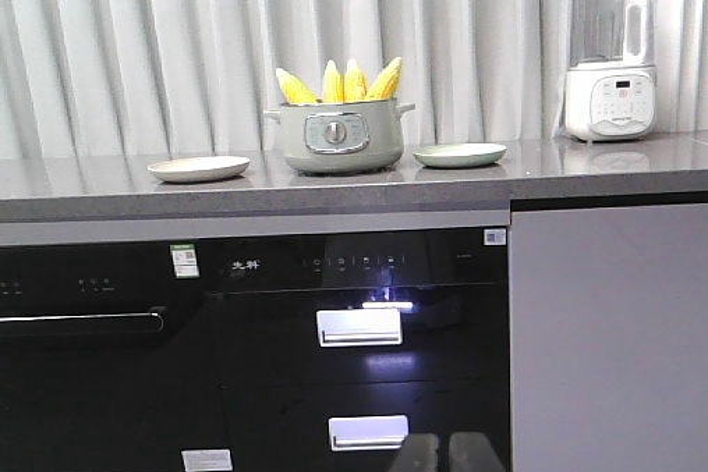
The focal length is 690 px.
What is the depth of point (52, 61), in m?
1.802
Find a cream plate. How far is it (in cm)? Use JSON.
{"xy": [187, 170], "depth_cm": 132.4}
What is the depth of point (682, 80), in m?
1.765
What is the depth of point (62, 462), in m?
1.458
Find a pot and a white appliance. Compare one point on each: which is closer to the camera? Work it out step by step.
Pot: at (344, 135), depth ≈ 129.9 cm
White appliance: at (611, 77), depth ≈ 157.6 cm
Depths: 129.9 < 157.6
Closer to the camera: pot
